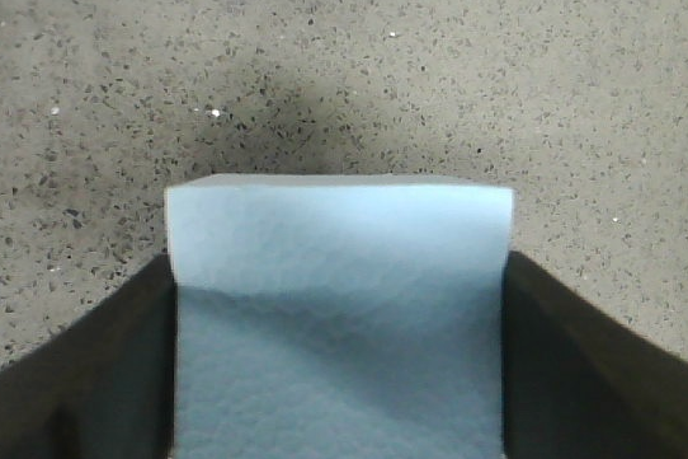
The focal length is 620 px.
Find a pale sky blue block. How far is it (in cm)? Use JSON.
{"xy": [340, 295], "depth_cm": 10.4}
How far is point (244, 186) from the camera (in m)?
0.104
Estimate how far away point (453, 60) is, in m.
0.283
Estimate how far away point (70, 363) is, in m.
0.077
